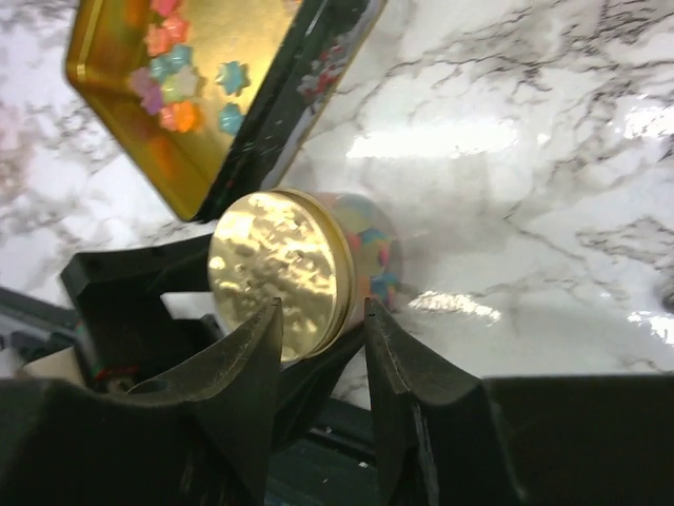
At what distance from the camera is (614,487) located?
2.9 centimetres

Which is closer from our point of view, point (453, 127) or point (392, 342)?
point (392, 342)

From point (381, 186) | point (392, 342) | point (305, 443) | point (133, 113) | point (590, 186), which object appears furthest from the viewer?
point (133, 113)

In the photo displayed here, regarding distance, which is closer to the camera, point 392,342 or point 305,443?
point 392,342

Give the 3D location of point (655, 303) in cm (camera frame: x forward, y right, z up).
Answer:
(17.1, 13.2, -2.0)

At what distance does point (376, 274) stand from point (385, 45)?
4.82 inches

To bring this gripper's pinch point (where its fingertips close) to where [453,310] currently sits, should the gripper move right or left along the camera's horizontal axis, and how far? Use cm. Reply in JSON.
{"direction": "right", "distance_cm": 6.6}

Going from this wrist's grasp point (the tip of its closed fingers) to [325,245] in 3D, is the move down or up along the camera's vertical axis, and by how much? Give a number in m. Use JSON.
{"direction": "up", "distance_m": 0.024}

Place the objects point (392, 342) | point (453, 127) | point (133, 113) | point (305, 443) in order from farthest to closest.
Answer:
point (133, 113) → point (305, 443) → point (453, 127) → point (392, 342)

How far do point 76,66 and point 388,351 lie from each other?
1.046 ft

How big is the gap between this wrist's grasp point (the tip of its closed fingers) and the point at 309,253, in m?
0.038

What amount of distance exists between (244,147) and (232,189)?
0.097ft

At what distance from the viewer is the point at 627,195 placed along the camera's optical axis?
0.172 metres

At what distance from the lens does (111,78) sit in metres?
0.311

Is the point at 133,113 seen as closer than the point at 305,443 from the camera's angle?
No

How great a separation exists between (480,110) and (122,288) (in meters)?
0.199

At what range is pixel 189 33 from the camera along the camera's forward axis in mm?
290

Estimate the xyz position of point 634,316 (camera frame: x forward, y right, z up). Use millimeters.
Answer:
(176, 127, -26)

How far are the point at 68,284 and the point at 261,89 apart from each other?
0.134m

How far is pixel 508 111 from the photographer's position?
19.3 cm

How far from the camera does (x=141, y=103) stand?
31.6 cm

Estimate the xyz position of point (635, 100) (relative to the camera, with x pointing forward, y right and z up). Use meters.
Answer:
(0.167, 0.121, 0.063)

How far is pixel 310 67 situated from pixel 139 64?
184 mm

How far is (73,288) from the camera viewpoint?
0.649 ft

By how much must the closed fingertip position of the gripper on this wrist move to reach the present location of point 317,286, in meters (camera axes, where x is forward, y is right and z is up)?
(0.031, -0.004, 0.006)

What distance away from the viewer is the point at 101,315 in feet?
0.653

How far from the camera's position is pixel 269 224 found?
19.1cm
